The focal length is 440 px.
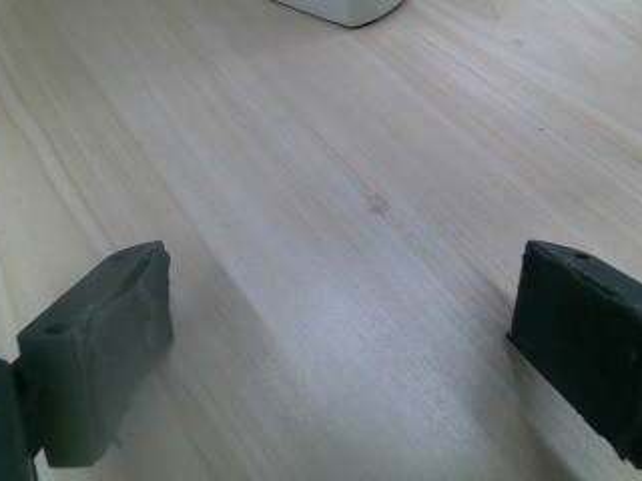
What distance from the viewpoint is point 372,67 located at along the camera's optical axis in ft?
0.48

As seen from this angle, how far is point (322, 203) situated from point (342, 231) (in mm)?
10

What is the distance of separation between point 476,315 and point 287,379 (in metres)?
0.05

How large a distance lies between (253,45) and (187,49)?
0.076 ft

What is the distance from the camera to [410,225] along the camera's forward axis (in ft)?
0.38

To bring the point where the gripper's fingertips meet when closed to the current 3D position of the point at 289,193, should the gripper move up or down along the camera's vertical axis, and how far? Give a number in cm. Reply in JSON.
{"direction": "up", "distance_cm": 1.9}

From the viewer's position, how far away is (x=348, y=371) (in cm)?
9.7

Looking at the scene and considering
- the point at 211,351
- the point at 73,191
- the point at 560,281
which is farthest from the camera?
the point at 73,191

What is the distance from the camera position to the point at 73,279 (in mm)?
106

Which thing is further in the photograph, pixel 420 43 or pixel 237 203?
pixel 420 43

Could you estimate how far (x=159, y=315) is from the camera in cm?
8.2

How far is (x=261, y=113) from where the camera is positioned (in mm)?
135

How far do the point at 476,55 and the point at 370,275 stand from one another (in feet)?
0.30

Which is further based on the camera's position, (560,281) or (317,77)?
(317,77)

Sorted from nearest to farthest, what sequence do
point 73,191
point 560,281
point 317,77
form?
point 560,281
point 73,191
point 317,77

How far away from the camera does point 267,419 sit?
9.1cm

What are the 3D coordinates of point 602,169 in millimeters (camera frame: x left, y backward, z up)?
(-80, -126, 20)

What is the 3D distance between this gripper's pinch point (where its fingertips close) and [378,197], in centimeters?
2.3

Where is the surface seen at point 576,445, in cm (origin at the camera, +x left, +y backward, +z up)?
(-5.2, -9.1, -4.2)

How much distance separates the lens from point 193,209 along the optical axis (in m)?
0.12

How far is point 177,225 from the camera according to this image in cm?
11.4

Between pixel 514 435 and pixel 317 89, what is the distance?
0.11m

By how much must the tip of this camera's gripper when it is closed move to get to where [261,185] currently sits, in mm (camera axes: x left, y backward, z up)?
(21, -9, 22)

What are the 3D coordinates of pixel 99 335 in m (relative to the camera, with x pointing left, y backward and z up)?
(0.031, -0.060, -0.013)

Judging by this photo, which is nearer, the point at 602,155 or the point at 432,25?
the point at 602,155

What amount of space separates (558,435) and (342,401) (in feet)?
0.15

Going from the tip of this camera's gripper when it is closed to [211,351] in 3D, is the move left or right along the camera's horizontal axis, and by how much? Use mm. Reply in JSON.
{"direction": "left", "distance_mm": 29}
